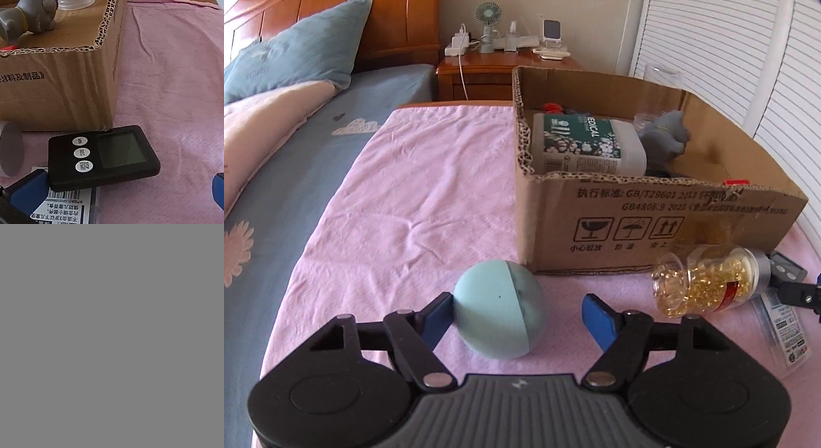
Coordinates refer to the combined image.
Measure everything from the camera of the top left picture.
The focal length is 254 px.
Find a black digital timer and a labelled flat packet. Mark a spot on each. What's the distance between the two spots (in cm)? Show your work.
Black digital timer: pixel (103, 155), depth ~ 15.5 cm
Labelled flat packet: pixel (69, 216), depth ~ 14.2 cm
Offset across the image ~ 4.2 cm
Depth offset = 15.5 - 14.2 = 1.3 cm
Distance = sqrt(offset across the image**2 + depth offset**2) = sqrt(4.2**2 + 1.3**2) = 4.4 cm
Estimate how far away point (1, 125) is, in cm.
15.0
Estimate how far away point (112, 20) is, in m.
0.161
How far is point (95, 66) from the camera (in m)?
0.137
